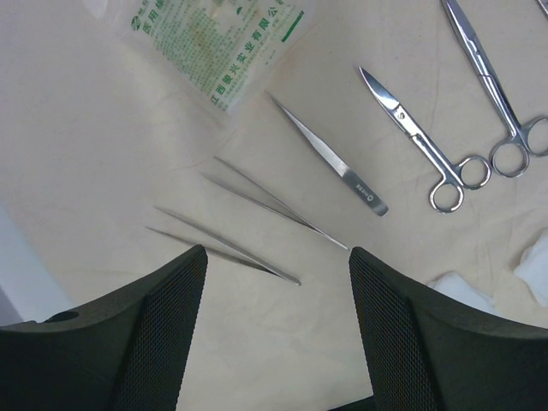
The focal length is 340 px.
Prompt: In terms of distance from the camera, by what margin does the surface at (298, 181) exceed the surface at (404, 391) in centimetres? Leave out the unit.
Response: 17.0

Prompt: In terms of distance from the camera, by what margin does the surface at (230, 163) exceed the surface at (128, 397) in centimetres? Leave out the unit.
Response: 17.5

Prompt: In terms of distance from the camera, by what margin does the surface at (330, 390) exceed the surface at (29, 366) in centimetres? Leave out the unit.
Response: 27.1

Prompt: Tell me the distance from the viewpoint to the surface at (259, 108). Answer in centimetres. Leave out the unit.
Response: 23.8

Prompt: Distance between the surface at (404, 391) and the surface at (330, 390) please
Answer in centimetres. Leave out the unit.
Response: 26.8

